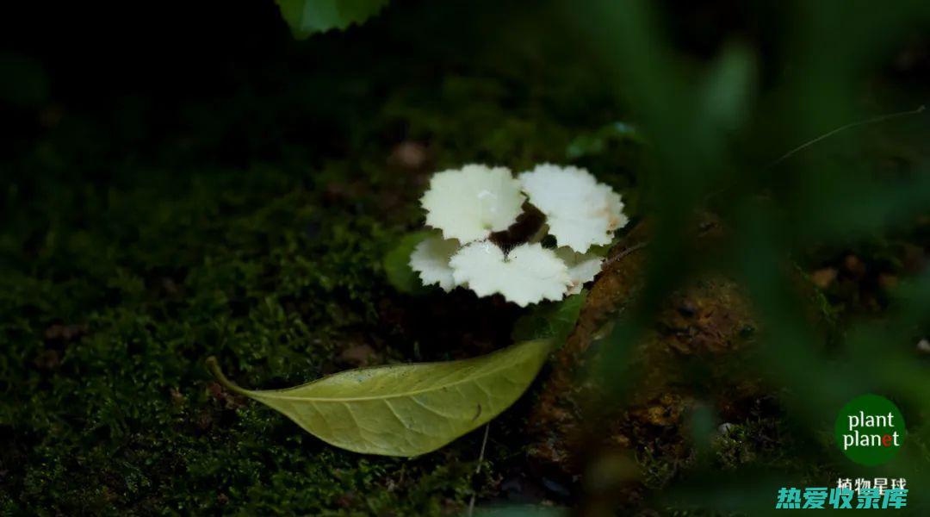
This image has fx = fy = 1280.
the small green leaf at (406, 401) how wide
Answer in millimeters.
The width across the small green leaf at (406, 401) works out to 22 mm.

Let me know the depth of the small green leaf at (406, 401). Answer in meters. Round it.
Measured from the camera, the small green leaf at (406, 401) is 0.31 m away.

